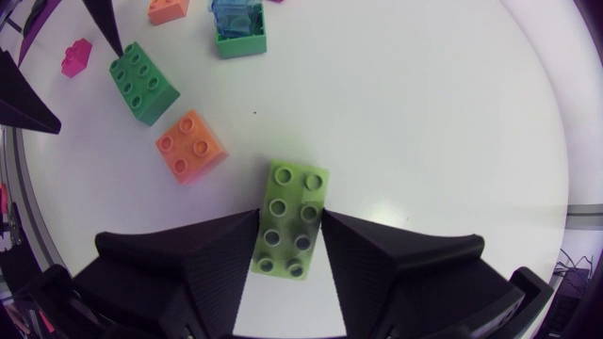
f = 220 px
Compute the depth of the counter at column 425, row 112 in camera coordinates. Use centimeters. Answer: 14.1 cm
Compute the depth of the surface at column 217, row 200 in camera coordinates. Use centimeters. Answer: 12.4 cm
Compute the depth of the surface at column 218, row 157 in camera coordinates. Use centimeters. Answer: 11.5 cm
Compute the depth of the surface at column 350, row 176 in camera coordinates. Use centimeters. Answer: 13.2 cm
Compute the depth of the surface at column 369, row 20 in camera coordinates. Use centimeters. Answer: 14.7 cm
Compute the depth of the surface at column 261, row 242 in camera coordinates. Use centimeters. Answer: 10.5 cm
